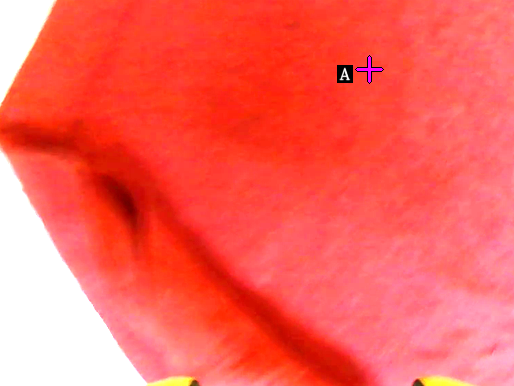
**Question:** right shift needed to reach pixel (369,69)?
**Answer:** yes

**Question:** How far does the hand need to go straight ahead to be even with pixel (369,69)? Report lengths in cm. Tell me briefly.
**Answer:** Roughly 7.8 cm.

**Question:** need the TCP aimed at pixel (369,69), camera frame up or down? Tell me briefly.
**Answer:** I'd say up.

